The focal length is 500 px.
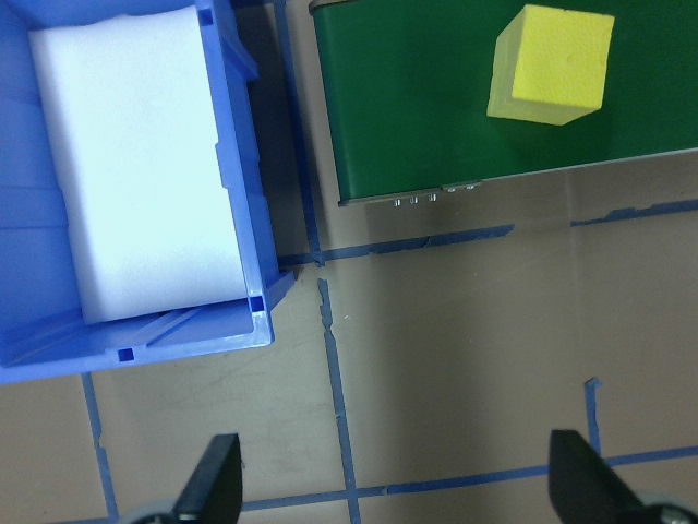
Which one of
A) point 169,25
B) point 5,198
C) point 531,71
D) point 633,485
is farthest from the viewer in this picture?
point 633,485

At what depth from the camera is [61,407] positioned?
1.659 ft

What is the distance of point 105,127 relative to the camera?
0.437m

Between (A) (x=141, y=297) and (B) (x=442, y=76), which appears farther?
(A) (x=141, y=297)

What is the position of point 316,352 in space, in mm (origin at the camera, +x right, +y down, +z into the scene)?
(-36, 87, 492)

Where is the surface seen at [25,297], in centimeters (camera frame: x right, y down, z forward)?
(-25.2, 2.7, 38.7)

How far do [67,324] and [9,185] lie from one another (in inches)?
4.83

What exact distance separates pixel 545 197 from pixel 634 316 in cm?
14.2

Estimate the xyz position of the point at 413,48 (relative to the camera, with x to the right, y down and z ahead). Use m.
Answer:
(0.047, -0.166, 0.393)

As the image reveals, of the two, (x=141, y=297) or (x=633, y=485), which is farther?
(x=633, y=485)

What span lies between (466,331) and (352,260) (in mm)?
129

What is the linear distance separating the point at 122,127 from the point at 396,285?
282 mm

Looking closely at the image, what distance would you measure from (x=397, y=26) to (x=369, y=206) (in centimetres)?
15.6

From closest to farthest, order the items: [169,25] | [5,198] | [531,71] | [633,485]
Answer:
[531,71] < [5,198] < [169,25] < [633,485]

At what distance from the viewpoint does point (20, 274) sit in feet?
1.260

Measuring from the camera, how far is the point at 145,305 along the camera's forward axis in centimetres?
45.0

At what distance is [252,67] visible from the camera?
44.0cm

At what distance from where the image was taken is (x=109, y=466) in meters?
0.512

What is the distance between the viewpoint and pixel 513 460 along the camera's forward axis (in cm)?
49.7

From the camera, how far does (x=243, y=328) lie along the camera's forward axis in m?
0.358

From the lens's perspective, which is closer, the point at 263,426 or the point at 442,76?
the point at 442,76

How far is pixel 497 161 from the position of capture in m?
0.400

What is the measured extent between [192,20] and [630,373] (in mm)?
514
